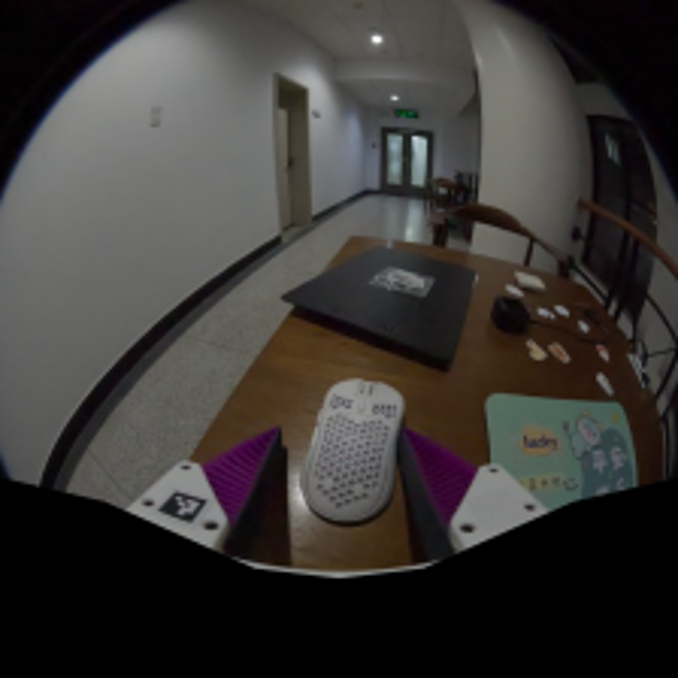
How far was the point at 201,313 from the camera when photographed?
1841 mm

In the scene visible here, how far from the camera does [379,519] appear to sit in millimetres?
148

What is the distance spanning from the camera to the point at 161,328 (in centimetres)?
154.2

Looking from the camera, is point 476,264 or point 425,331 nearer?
point 425,331

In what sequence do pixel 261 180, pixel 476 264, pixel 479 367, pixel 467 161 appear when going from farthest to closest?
pixel 467 161 → pixel 261 180 → pixel 476 264 → pixel 479 367

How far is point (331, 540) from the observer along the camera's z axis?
136 mm

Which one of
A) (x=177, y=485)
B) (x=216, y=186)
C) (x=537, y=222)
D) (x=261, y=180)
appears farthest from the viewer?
(x=261, y=180)

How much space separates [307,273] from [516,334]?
7.130 ft

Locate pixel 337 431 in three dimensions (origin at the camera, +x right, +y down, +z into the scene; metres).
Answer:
(-0.001, 0.059, 0.162)

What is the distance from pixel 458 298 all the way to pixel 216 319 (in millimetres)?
1770

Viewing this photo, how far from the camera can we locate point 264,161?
7.111 ft

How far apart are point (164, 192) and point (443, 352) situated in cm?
183.3

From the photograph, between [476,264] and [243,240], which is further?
[243,240]

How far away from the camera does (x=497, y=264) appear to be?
0.527 metres

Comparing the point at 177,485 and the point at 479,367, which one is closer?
the point at 177,485

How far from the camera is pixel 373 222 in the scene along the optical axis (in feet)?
12.895

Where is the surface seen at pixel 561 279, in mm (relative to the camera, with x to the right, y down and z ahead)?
(593, -155, 501)

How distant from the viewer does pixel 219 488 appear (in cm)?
9.0

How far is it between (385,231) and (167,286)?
9.627 feet

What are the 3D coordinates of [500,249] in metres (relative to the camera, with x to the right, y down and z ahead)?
(1.068, -0.585, 1.445)

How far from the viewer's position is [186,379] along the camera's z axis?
1.291 m

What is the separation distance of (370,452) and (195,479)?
0.104 metres

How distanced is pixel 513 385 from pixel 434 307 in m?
0.150
